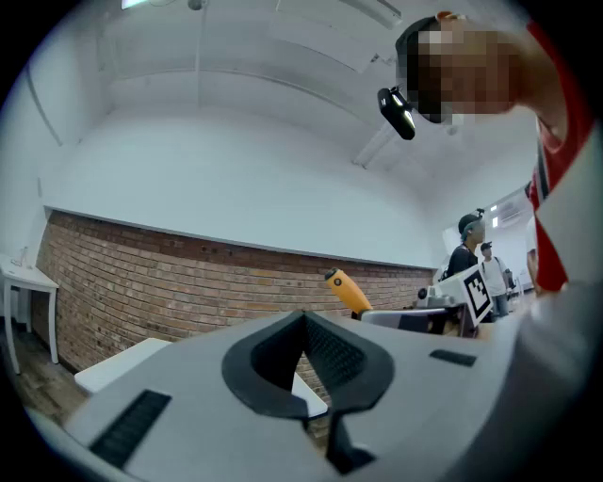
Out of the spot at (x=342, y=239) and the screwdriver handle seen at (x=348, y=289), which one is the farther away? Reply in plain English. Of the spot at (x=342, y=239) and the screwdriver handle seen at (x=348, y=289), the one farther from the camera is the spot at (x=342, y=239).
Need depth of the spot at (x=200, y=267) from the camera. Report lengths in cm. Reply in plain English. The distance between the lens and the spot at (x=200, y=267) is 87 centimetres.
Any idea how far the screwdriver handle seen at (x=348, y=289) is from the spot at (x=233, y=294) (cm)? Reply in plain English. The screwdriver handle seen at (x=348, y=289) and the spot at (x=233, y=294) sit about 96 centimetres from each other.
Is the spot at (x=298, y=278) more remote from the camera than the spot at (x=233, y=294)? Yes.
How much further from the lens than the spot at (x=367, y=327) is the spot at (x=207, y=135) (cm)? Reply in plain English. How much farther the spot at (x=207, y=135) is than the spot at (x=367, y=327) from the camera: 101 centimetres.
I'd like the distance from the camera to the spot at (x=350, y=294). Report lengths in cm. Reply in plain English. Judging by eye, the spot at (x=350, y=294) is 15 centimetres from the camera.
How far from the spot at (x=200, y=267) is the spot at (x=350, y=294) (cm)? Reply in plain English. A string stretched from the spot at (x=350, y=294) to the spot at (x=200, y=267) would measure 105 centimetres.
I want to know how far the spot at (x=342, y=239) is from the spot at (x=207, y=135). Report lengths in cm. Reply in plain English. The spot at (x=342, y=239) and the spot at (x=207, y=135) are 168 centimetres apart.
